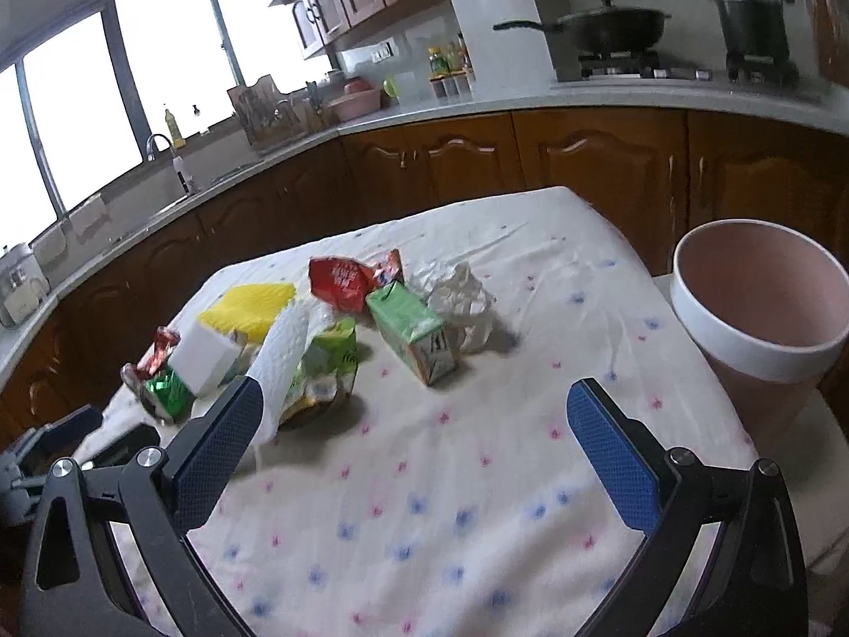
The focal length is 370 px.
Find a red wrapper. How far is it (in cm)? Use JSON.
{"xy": [341, 282], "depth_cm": 36.6}
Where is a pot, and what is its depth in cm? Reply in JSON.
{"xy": [604, 31], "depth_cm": 69.9}
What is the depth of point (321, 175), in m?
1.505
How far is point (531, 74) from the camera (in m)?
1.024
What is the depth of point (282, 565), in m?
0.158
